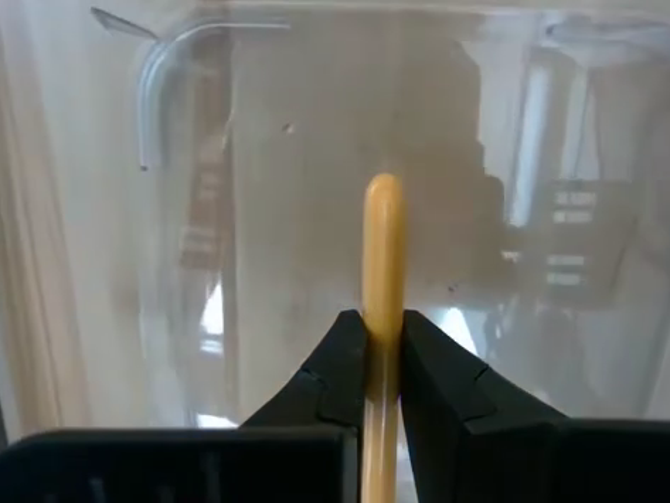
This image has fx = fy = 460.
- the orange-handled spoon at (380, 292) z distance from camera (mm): 90
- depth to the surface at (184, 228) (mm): 132
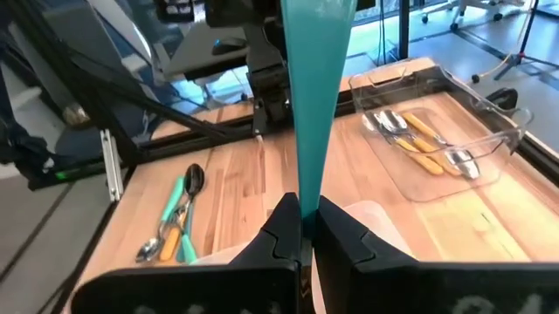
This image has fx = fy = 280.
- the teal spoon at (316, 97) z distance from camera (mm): 75
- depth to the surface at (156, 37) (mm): 2044
